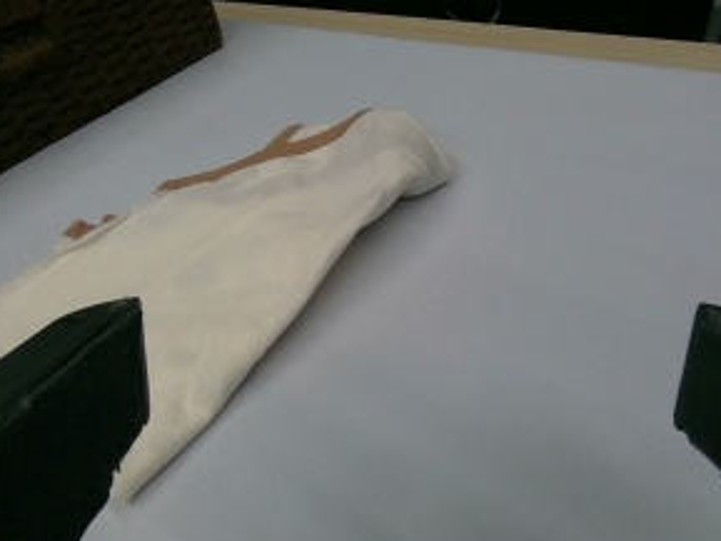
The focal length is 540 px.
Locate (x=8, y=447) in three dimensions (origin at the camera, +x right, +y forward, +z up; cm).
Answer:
(-3.8, 5.7, -1.9)

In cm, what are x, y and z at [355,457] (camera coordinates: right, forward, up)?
(-0.2, 19.2, -6.7)

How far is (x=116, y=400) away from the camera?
0.077 meters

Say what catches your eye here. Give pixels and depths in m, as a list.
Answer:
- cloth [215, 263]: 0.261 m

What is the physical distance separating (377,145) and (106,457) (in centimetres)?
24.0

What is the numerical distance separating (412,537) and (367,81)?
328 millimetres

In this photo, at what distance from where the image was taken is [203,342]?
0.744ft

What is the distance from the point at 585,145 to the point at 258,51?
30.7 centimetres

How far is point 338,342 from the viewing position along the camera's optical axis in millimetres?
230

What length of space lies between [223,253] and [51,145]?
0.232 m

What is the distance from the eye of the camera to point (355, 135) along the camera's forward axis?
0.310 meters

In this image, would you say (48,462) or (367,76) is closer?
(48,462)

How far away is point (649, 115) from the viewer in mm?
315

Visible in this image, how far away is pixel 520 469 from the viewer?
0.589 ft

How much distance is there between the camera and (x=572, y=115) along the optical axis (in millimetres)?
329

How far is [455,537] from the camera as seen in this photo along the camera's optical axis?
0.550 feet

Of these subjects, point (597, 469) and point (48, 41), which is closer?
point (597, 469)
